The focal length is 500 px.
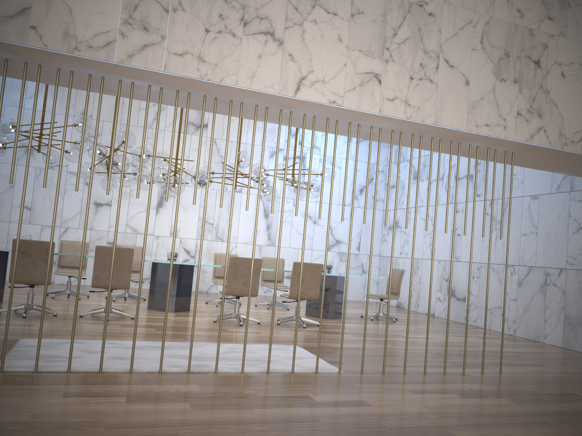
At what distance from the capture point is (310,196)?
865cm

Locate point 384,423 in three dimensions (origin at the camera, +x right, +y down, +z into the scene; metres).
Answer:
(0.64, 1.42, 3.48)

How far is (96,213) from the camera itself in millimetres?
11387

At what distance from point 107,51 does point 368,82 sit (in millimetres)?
2309

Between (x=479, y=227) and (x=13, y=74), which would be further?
(x=479, y=227)

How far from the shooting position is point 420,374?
514 centimetres

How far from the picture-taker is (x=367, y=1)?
4.77 m

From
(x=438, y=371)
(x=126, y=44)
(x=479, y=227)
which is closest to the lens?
(x=126, y=44)

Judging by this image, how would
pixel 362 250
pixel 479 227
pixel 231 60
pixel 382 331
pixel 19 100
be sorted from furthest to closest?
pixel 362 250 → pixel 19 100 → pixel 479 227 → pixel 382 331 → pixel 231 60

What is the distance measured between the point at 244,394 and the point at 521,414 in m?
2.20

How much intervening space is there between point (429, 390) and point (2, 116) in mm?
10446

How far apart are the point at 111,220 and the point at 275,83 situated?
26.8 feet

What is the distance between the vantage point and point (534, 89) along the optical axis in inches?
213

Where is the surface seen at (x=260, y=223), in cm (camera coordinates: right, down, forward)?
(-76, 15, 1265)

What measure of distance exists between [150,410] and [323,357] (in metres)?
2.57

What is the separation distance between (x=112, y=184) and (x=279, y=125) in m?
4.95

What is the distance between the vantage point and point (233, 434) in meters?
3.03

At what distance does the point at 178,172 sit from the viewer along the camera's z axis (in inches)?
326

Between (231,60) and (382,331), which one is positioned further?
(382,331)

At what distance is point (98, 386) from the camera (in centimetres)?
375

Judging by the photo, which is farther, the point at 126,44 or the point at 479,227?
the point at 479,227

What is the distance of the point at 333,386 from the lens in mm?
4349

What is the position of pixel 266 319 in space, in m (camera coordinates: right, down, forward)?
(-0.39, 1.66, 8.22)
